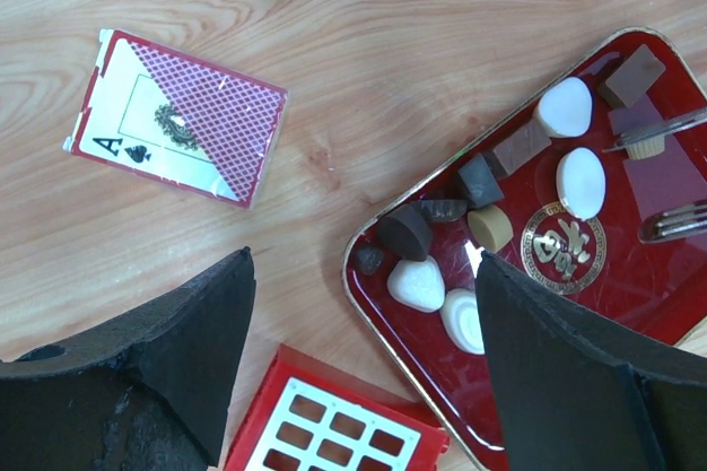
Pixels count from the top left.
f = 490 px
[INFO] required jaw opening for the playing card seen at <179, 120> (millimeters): 63
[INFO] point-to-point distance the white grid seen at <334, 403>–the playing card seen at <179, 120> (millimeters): 159
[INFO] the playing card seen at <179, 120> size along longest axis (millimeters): 91
